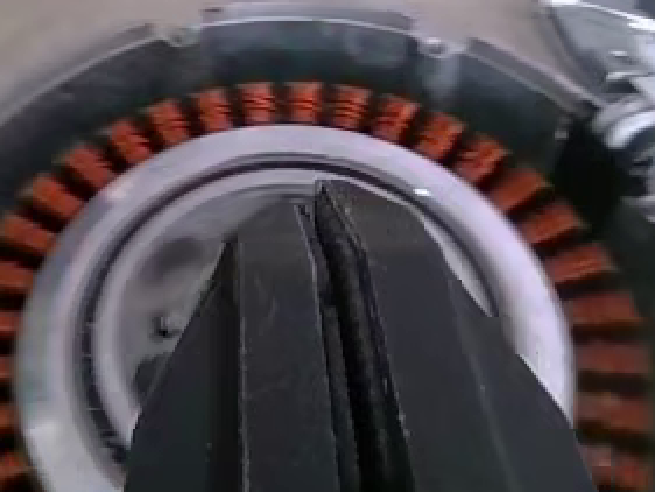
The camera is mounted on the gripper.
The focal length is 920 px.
how much farther the surface at (346, 52) is than the surface at (548, 434) ... 6.3 cm
how much farther the surface at (220, 211) is than the surface at (472, 341) ... 4.3 cm
how much farther the surface at (376, 127) is than the surface at (29, 388) ... 2.2 cm
camera-to-surface at (64, 206) distance ... 11.5 cm
Distance (the surface at (346, 52), the surface at (220, 211)) ... 3.2 cm
est. distance the surface at (64, 206) to the surface at (29, 388) ... 2.5 cm
